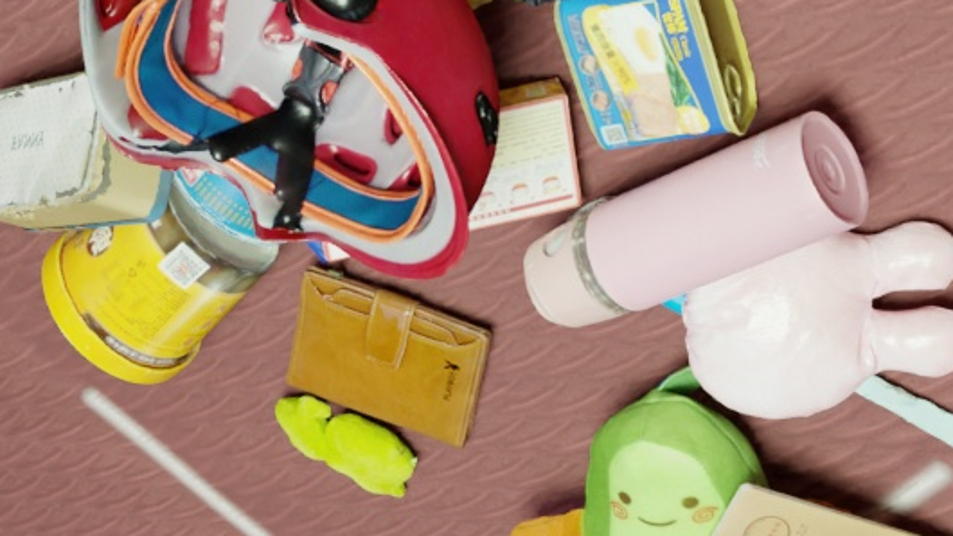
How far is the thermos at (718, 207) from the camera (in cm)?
92.2
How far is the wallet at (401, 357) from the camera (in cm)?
108.7
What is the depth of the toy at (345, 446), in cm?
113.3
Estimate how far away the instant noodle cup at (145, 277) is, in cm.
106.3
